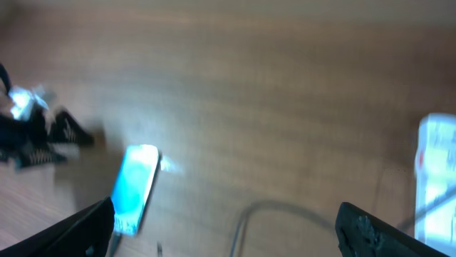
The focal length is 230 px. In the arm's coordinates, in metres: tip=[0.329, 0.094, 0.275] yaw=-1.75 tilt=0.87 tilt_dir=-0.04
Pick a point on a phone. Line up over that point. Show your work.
Phone: at (141, 159)
Going straight down, the gripper lands at: (256, 229)
Error right in the image ≈ -0.209 m
Error up in the image ≈ 0.119 m
Image right, in the arm's axes = (cos(yaw), sin(yaw)) = (cos(-1.75), sin(-1.75)) = (-0.178, -0.984)
Image up, in the arm's axes = (-sin(yaw), cos(yaw)) = (0.984, -0.178)
Move = error right × image right + error up × image up = -0.209 × (-0.178, -0.984) + 0.119 × (0.984, -0.178) = (0.154, 0.184) m
Goal = tip + move = (0.329, 0.094) + (0.154, 0.184) = (0.483, 0.278) m
Distance to move = √(0.154² + 0.184²) = 0.240 m
Lined up before the move (within 0.02 m)? 0.240 ≥ 0.02, so no
